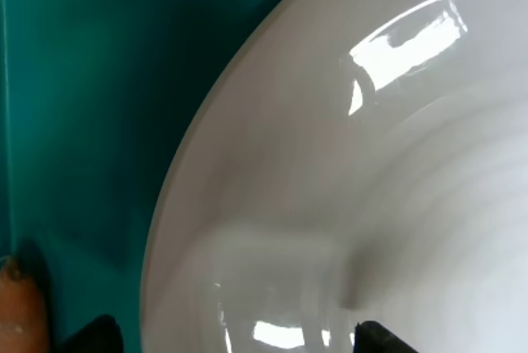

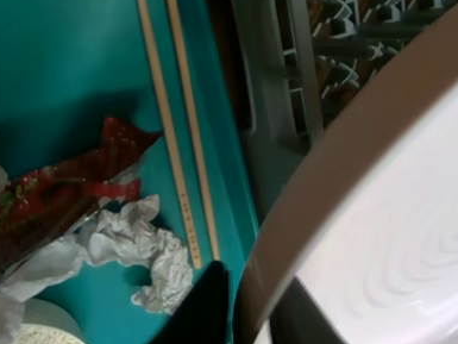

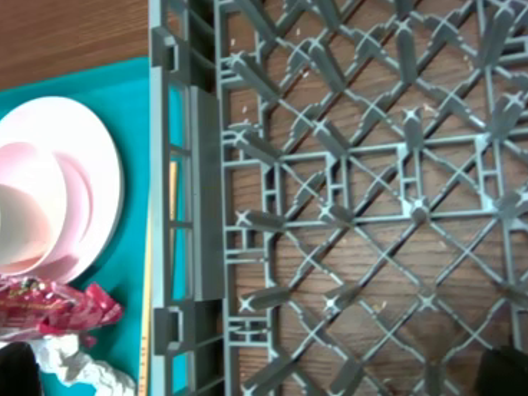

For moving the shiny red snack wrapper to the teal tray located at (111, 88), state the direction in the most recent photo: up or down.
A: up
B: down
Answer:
A
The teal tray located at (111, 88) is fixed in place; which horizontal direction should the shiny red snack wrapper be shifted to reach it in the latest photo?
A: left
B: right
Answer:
B
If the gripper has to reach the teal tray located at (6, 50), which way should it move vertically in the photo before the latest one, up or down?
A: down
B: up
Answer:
B
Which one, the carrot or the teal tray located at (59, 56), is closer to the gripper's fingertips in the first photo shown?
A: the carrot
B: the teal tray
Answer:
A
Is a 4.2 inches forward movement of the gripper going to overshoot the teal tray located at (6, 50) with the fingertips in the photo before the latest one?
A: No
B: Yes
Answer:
A
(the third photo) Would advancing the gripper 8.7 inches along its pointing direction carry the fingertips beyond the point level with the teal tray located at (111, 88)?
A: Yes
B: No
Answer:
B
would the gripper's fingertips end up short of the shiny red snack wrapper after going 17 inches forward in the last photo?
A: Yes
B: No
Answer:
B
